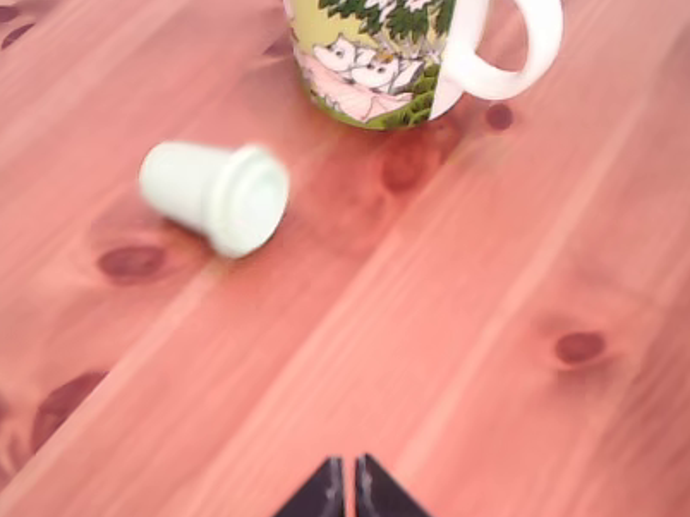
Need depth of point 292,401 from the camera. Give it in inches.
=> I'd estimate 9.4 inches.
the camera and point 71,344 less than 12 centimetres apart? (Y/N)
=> N.
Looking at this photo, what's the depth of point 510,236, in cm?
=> The camera is 27.4 centimetres from point 510,236.
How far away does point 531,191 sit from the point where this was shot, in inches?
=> Around 11.2 inches.
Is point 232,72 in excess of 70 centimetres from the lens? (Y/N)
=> N.
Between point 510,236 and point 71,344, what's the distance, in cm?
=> About 15.4 centimetres apart.
